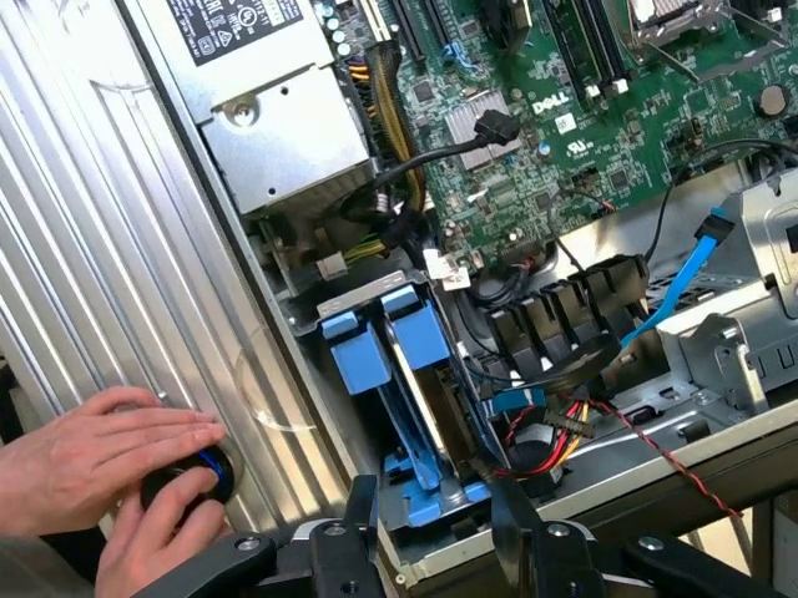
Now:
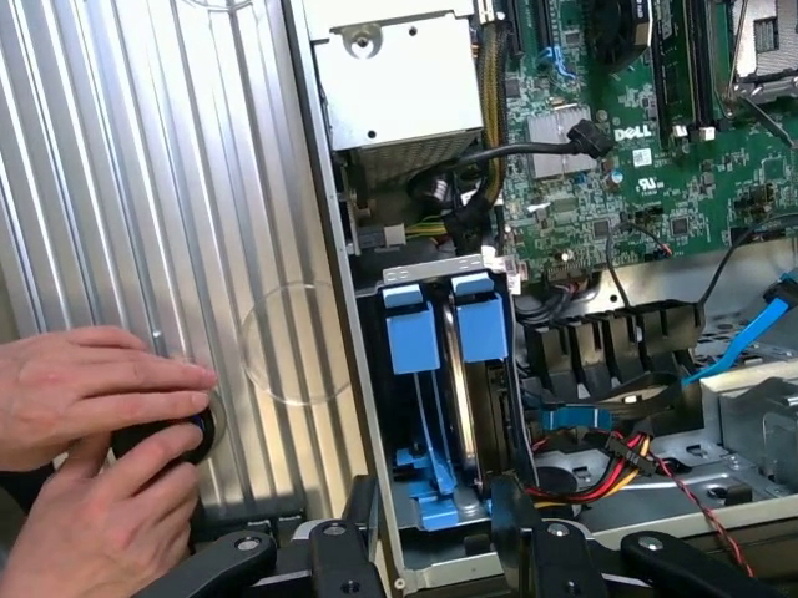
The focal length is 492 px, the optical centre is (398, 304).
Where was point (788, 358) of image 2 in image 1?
[738, 285]
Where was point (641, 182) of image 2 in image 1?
[571, 147]
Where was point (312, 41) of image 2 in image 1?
[198, 124]
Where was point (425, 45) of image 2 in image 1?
[300, 99]
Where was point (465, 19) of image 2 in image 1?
[328, 67]
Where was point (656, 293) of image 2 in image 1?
[613, 247]
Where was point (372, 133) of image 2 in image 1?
[272, 191]
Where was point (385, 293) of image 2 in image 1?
[324, 326]
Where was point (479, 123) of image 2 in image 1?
[365, 156]
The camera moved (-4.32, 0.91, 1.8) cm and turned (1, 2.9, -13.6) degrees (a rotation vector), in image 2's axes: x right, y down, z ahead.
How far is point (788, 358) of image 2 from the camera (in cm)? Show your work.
In image 1: (738, 285)
Lens distortion: small
Without the rotation = (738, 285) rotated by (-1, -2.9, 13.6) degrees = (697, 369)
Shift in x = 697 − 788 = -91 px
Pixels from centre = 697 − 398 = 299 px
Depth = (focal length × move right − pixels from centre × move ahead) ÷ shift = (492 × (-4.32) − 299 × 1.8) ÷ (-91) = (-2125.44 − 538.2) ÷ (-91) = -2663.64 ÷ (-91) = 29.3 cm
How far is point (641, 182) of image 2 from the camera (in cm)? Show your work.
In image 1: (571, 147)
Lens distortion: small
Without the rotation = (571, 147) rotated by (-1, -2.9, 13.6) degrees = (573, 200)
Shift in x = 573 − 641 = -68 px
Pixels from centre = 573 − 398 = 175 px
Depth = (focal length × move right − pixels from centre × move ahead) ÷ shift = (492 × (-4.32) − 175 × 1.8) ÷ (-68) = (-2125.44 − 315) ÷ (-68) = -2440.44 ÷ (-68) = 35.9 cm
